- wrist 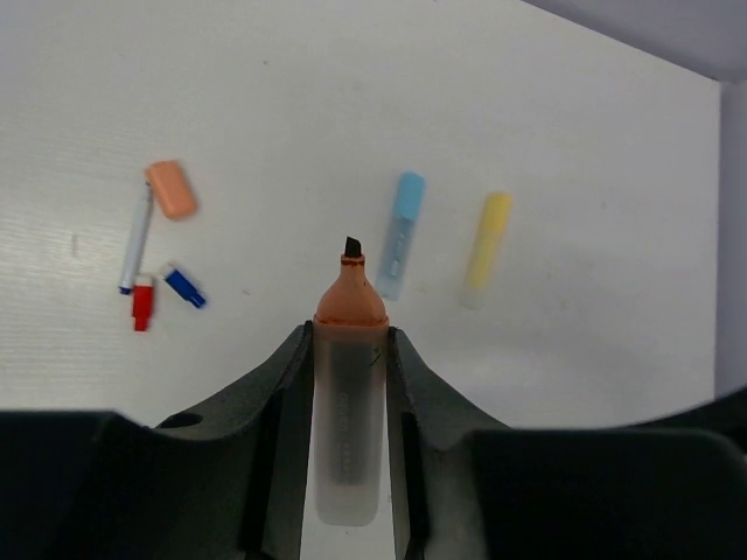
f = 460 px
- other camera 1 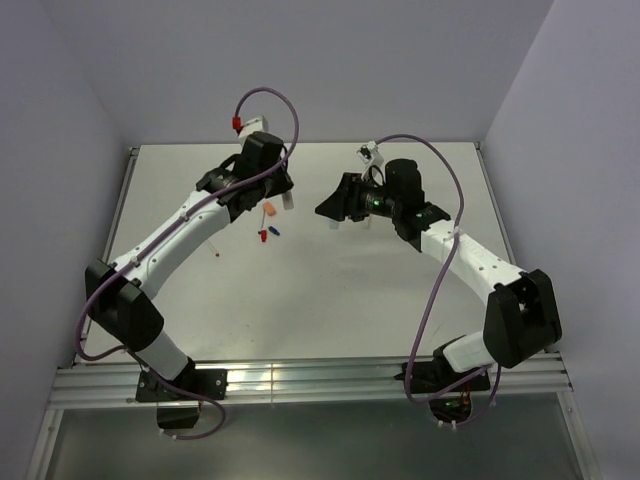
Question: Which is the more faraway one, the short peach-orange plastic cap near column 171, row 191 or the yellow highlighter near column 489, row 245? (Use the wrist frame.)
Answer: The yellow highlighter

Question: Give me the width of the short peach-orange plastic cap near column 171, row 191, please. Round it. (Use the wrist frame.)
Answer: ~3 cm

